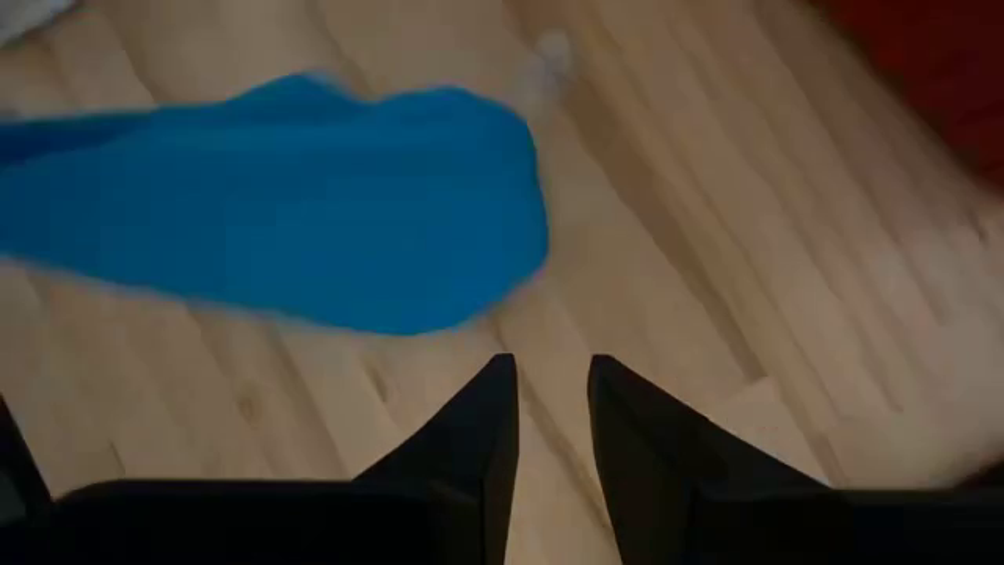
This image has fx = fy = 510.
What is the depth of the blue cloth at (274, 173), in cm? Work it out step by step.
True span: about 16.1 cm
Edge pixels: (263, 308), (283, 79)
Span in the image = sqrt((283 - 263)^2 + (308 - 79)^2) = 230 px
Distance = focal length * true span / span in the image = 510 * 16.1 / 230 = 35.7 cm
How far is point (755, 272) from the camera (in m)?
0.333
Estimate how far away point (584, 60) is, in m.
0.346
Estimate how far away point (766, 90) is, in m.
0.337
